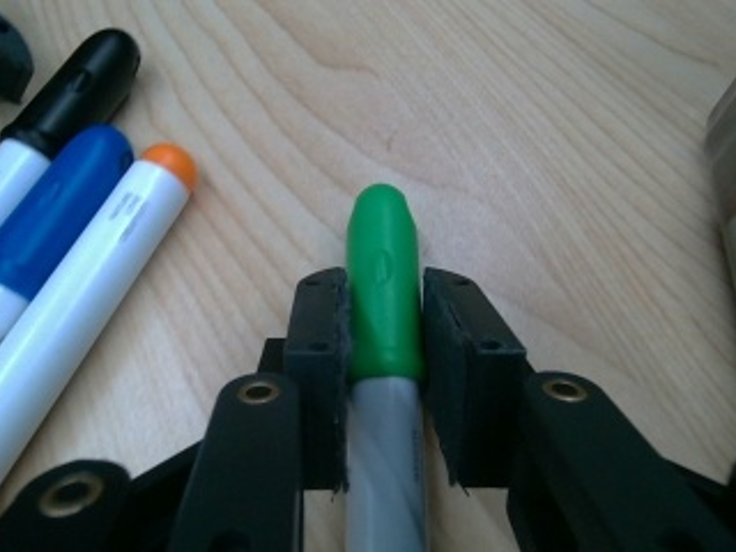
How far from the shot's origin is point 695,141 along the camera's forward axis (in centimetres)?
14.6

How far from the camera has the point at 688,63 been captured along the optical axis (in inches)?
6.35

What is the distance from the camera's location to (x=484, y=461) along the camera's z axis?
0.243ft

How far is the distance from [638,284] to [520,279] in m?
0.028

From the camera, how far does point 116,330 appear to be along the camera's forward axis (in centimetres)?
11.1

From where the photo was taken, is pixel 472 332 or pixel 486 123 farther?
pixel 486 123

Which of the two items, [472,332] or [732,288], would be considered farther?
[732,288]

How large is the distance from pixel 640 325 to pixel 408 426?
70mm

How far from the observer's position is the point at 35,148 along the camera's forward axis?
0.115 m

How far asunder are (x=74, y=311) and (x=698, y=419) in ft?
0.432

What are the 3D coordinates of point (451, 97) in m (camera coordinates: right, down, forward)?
(0.025, -0.053, 0.149)

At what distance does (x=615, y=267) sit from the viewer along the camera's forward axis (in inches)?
4.93

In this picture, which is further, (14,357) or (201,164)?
(201,164)

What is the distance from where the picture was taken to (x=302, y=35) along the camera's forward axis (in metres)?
0.159

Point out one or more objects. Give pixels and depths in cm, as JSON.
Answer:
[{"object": "light wooden desk", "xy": [546, 139], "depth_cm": 14.4}, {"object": "grey-white barrel", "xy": [385, 465], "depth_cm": 7.5}]

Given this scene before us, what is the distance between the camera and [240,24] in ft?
0.527

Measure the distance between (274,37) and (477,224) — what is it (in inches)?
3.55

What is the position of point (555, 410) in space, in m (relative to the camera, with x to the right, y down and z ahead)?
(0.023, 0.017, 0.063)
